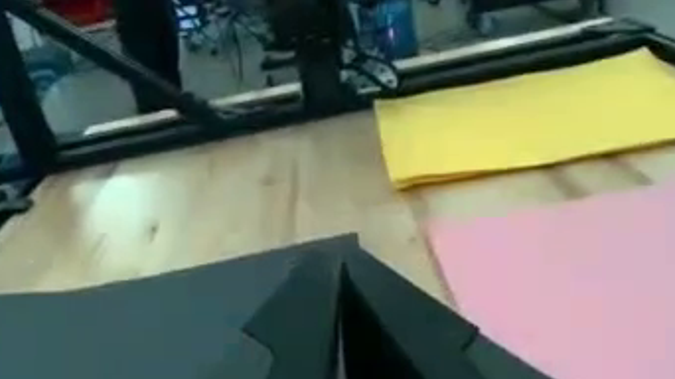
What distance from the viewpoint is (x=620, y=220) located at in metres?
0.45

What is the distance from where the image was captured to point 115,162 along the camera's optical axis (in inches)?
31.44

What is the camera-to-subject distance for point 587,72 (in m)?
0.75

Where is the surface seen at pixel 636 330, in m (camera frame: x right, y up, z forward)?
(0.156, -0.074, 0.350)

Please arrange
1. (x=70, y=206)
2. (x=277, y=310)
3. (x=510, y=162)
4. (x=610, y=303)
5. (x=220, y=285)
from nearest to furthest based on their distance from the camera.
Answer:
(x=277, y=310) < (x=610, y=303) < (x=220, y=285) < (x=510, y=162) < (x=70, y=206)

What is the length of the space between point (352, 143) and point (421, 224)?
0.707 ft

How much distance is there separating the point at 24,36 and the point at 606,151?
64.0 centimetres

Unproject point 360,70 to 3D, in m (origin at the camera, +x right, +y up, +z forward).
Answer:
(0.026, 0.145, 0.784)

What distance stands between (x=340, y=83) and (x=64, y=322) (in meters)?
0.44

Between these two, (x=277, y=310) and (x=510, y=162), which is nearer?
(x=277, y=310)

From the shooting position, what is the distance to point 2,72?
2.380ft

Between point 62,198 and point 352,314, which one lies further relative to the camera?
point 62,198

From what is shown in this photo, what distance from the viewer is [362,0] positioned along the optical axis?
584 mm

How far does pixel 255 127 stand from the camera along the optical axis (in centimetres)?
79.6

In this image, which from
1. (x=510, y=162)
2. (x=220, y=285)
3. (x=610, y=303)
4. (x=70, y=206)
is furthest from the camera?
(x=70, y=206)

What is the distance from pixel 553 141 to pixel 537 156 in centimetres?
3.7

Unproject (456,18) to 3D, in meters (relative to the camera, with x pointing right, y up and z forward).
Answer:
(0.680, 0.987, 3.756)

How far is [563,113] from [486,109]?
0.08 metres

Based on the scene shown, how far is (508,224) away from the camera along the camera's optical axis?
0.48 meters

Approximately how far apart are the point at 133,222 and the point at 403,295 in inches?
22.17

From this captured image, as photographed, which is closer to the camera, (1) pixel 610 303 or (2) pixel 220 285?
(1) pixel 610 303

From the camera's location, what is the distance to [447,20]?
373.9 cm

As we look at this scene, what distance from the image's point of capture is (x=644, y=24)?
810mm
